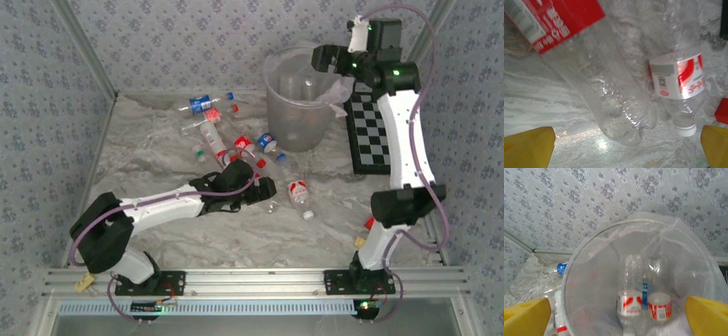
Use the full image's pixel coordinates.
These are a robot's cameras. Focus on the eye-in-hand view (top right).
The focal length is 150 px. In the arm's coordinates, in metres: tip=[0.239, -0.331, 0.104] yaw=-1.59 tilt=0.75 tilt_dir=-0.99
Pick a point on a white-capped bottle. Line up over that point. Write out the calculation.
White-capped bottle: at (679, 83)
Where the gripper would land: (579, 108)
Error right in the image ≈ 0.100 m
Error up in the image ≈ 0.026 m
Image right, in the arm's axes = (cos(yaw), sin(yaw)) = (cos(-1.59), sin(-1.59)) = (-0.019, -1.000)
Image up, in the arm's axes = (-sin(yaw), cos(yaw)) = (1.000, -0.019)
Move = error right * image right + error up * image up = 0.100 * (-0.019, -1.000) + 0.026 * (1.000, -0.019) = (0.024, -0.100) m
Target = tip + move = (0.239, -0.331) + (0.024, -0.100) = (0.263, -0.431) m
Distance to move = sqrt(0.024^2 + (-0.100)^2) = 0.103 m
Already lined up (within 0.02 m)? 0.103 >= 0.02, so no
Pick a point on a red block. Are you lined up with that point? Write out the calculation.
Red block: at (726, 110)
Where the gripper would land: (579, 108)
Error right in the image ≈ 0.349 m
Error up in the image ≈ -0.054 m
Image right, in the arm's axes = (cos(yaw), sin(yaw)) = (cos(-1.59), sin(-1.59)) = (-0.019, -1.000)
Image up, in the arm's axes = (-sin(yaw), cos(yaw)) = (1.000, -0.019)
Move = error right * image right + error up * image up = 0.349 * (-0.019, -1.000) + (-0.054) * (1.000, -0.019) = (-0.061, -0.348) m
Target = tip + move = (0.239, -0.331) + (-0.061, -0.348) = (0.178, -0.679) m
Distance to move = sqrt((-0.061)^2 + (-0.348)^2) = 0.353 m
Lined up (within 0.02 m)? 0.353 >= 0.02, so no
